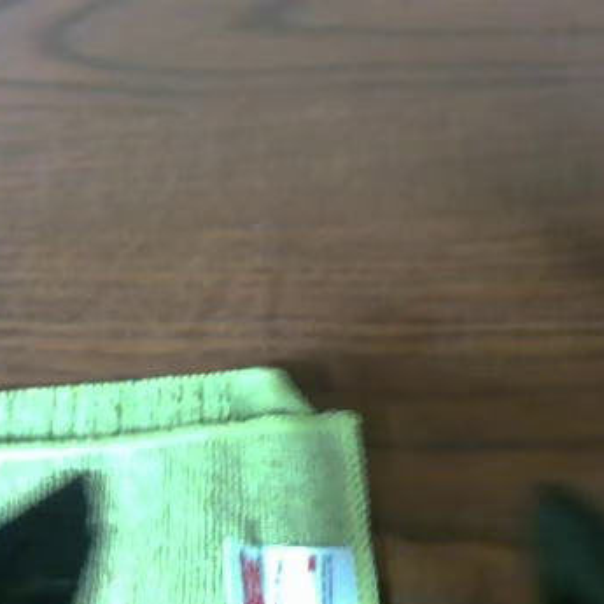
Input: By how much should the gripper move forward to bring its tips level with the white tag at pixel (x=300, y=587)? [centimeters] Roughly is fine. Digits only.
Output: 4
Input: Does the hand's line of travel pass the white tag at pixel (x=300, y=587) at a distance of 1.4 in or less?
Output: no
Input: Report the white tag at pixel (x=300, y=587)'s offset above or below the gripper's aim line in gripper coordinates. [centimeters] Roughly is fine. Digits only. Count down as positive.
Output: 7
